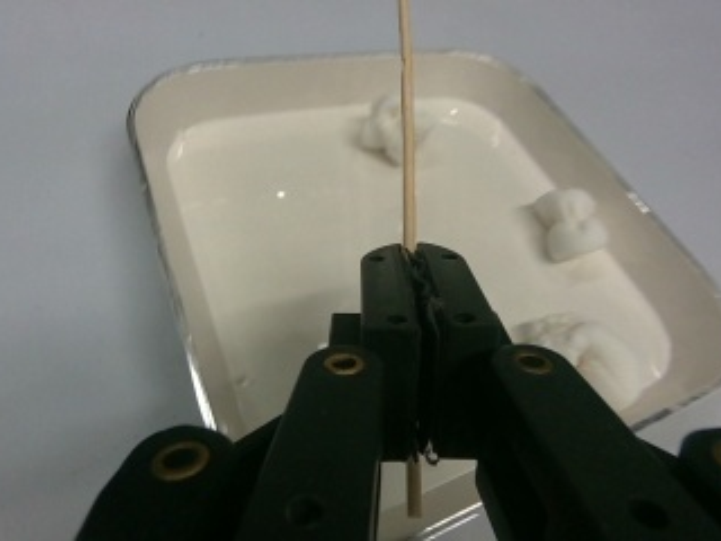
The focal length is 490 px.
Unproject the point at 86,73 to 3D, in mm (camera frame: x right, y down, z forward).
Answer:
(-98, -71, 175)

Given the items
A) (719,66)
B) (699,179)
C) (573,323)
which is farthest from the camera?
(719,66)

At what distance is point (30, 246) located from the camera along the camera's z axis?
0.131 meters

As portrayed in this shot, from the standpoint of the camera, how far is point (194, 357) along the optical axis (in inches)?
4.12

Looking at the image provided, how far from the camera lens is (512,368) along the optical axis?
68 millimetres

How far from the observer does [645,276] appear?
6.32 inches

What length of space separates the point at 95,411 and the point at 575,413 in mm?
102

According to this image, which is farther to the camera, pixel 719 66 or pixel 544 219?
pixel 719 66

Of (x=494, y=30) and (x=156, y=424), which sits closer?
(x=156, y=424)

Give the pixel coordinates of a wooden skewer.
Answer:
(408, 125)

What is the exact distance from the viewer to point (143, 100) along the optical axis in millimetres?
145

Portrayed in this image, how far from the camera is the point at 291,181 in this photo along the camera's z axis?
16.2cm

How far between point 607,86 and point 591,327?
0.552 ft

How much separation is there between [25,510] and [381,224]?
115 millimetres

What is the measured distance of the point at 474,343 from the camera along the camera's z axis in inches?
2.94

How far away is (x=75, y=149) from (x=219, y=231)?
56mm

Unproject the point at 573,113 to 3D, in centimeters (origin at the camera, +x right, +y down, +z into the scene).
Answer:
(9.8, -7.2, 22.4)

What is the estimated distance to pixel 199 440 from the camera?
0.197 feet
